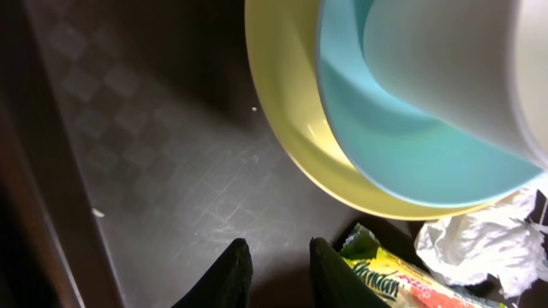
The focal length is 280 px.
The side offset from the fingertips to the light blue bowl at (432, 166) works out to 0.069 meters right.
In the tool frame, the cup's up/down displacement from the approach line is 0.060 meters up.
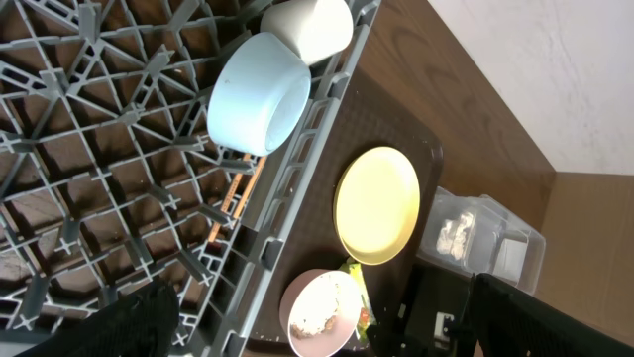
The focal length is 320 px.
The side offset from the fingertips to the yellow plate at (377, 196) works out to 0.093 meters right.
In the tool frame, the light blue bowl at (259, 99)'s up/down displacement from the approach line is 0.015 meters up.
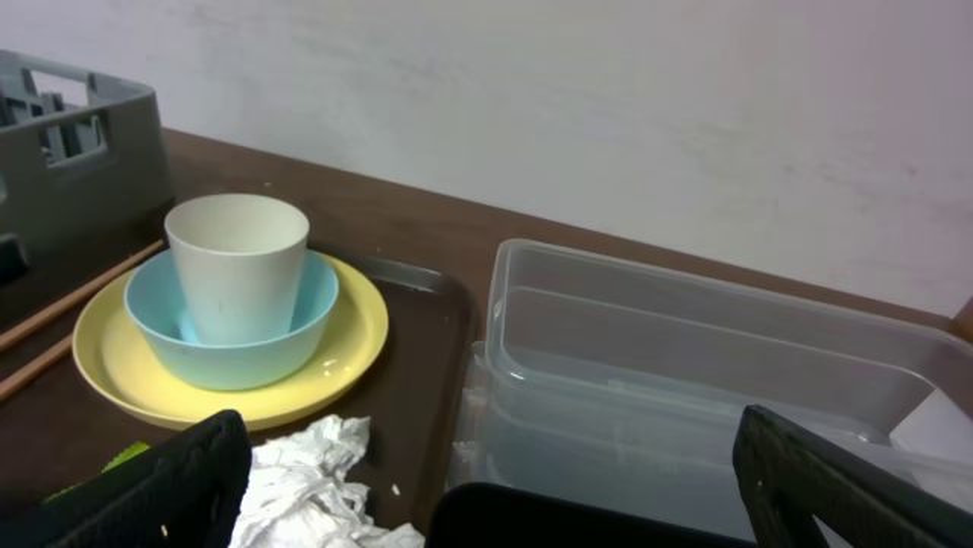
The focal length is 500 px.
The side offset from the fingertips to the light blue bowl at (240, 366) works out to 0.136 meters left.
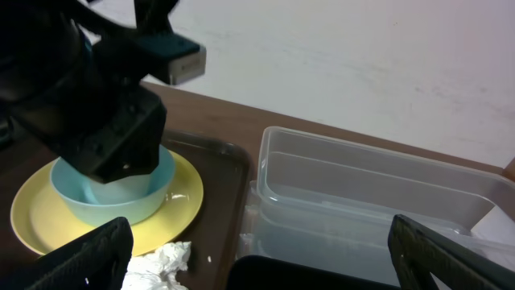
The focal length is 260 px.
The side offset from the fingertips to the round yellow plate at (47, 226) works out to 0.203 meters left.
